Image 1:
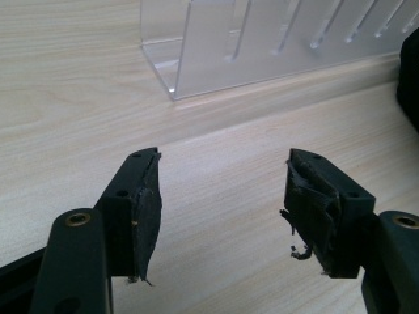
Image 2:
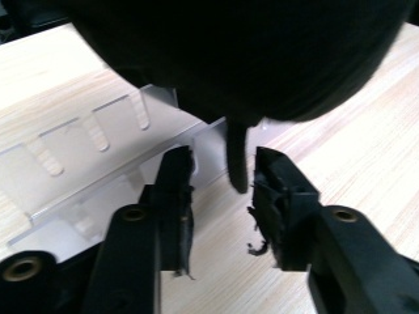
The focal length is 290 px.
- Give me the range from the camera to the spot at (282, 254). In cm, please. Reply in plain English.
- The picture puts the spot at (282, 254) at a depth of 8.1 cm.
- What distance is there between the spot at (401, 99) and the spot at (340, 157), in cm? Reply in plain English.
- As the crow flies, the spot at (401, 99) to the spot at (340, 157) is 12.4 cm.
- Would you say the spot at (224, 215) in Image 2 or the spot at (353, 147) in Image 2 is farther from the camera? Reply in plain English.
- Of the spot at (224, 215) in Image 2 and the spot at (353, 147) in Image 2, the camera is farther from the spot at (353, 147) in Image 2.
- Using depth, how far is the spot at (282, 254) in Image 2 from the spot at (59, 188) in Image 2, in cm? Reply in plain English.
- distance from the spot at (282, 254) in Image 2 to the spot at (59, 188) in Image 2 is roughly 19.4 cm
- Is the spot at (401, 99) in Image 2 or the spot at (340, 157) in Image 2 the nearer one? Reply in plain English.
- Weighing the spot at (401, 99) in Image 2 against the spot at (340, 157) in Image 2 for camera distance, the nearer is the spot at (340, 157) in Image 2.
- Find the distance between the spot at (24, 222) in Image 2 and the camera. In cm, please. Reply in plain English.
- The spot at (24, 222) in Image 2 appears at a camera distance of 21.8 cm.
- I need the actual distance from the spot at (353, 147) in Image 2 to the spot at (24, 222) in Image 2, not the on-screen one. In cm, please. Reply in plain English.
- The spot at (353, 147) in Image 2 and the spot at (24, 222) in Image 2 are 29.4 cm apart.
